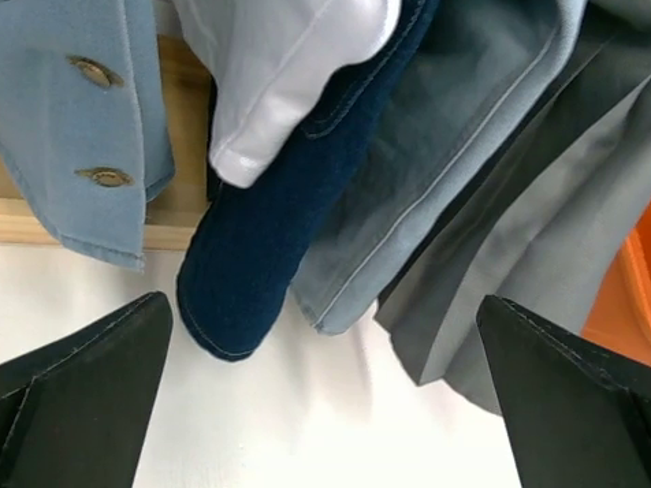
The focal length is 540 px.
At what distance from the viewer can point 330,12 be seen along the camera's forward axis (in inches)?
8.29

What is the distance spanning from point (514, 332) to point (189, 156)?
1.576 ft

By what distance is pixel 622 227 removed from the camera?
298mm

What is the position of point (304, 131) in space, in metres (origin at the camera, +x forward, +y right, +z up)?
(0.266, -0.011, 0.056)

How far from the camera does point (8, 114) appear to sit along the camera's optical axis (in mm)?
289

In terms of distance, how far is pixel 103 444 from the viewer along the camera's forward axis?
10.5cm

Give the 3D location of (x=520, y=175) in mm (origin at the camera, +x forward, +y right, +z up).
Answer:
(328, 121, 43)

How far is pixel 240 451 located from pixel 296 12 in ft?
1.22

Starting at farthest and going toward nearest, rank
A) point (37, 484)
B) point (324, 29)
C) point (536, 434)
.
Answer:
point (324, 29), point (536, 434), point (37, 484)

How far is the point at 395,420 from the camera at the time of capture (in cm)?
54.1

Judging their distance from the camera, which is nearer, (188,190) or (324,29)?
(324,29)

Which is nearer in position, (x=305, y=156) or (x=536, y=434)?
(x=536, y=434)

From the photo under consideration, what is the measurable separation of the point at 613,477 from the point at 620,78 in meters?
0.27

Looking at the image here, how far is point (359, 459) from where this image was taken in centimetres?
50.6

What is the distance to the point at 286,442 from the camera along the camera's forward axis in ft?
1.59

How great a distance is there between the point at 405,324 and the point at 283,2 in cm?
25.6

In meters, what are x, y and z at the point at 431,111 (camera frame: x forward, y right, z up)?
(0.309, 0.062, 0.078)

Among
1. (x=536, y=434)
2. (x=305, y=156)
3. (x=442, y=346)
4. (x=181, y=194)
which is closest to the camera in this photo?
(x=536, y=434)

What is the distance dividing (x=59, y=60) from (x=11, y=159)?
120mm

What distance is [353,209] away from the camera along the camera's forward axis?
0.38 m

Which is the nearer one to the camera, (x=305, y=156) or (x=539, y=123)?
(x=305, y=156)

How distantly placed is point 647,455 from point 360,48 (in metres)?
0.18

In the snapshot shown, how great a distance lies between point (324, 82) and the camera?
240 mm
